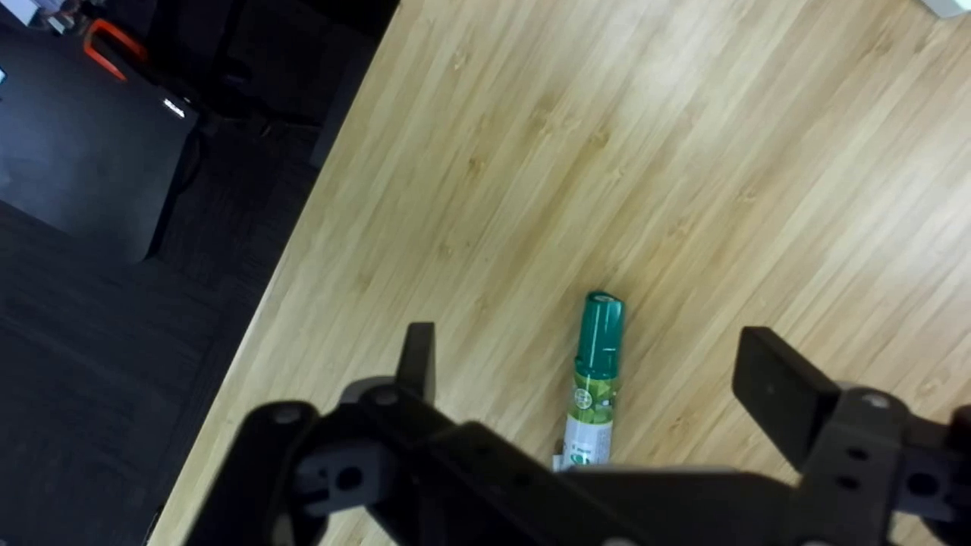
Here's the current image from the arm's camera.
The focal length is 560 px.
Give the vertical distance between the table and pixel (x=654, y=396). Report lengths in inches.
0.0
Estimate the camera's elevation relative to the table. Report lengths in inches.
9.7
